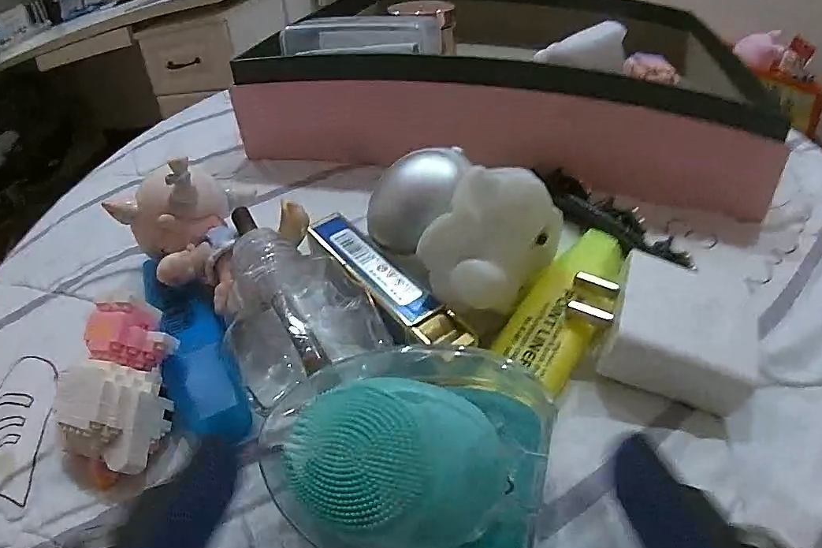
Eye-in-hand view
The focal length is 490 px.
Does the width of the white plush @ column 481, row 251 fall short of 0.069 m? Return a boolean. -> True
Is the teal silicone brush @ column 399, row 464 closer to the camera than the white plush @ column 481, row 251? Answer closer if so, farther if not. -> closer
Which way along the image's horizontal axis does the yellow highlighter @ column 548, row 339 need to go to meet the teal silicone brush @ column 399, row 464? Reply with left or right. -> left
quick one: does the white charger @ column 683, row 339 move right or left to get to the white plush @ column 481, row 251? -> left
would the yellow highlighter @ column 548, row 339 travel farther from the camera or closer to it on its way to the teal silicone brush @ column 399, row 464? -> closer
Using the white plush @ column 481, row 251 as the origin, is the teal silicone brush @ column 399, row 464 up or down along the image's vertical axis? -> down
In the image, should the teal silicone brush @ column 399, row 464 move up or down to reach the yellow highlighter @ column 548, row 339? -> up
